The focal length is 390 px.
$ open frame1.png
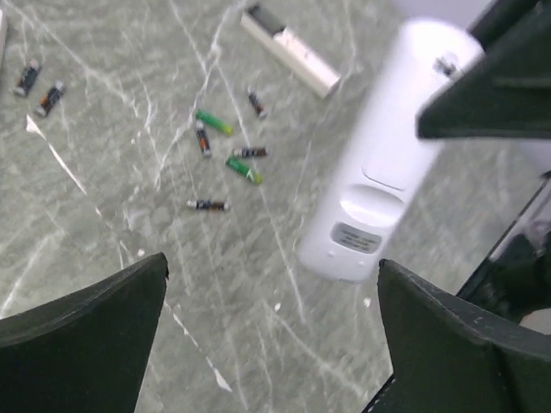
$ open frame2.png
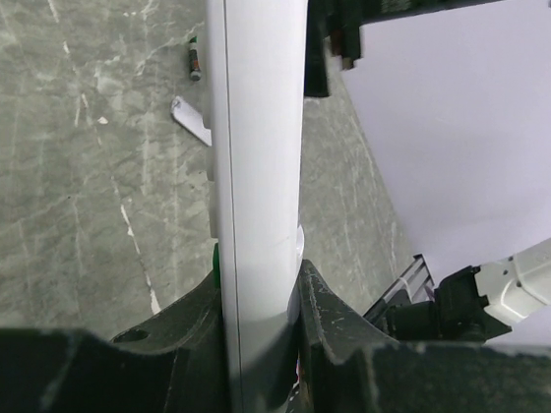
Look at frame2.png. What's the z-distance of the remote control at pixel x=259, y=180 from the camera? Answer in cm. 7.6
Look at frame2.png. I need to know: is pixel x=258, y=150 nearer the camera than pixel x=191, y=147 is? Yes.
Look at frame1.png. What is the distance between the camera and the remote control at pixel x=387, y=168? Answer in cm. 18.7
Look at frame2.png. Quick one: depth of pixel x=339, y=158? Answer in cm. 62.4
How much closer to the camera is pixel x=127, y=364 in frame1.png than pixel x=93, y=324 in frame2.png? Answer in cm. 10.7
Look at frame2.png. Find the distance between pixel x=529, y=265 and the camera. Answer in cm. 40.3
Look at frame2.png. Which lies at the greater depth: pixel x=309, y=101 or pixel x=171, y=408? pixel x=309, y=101
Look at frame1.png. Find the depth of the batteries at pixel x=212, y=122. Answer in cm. 44.1
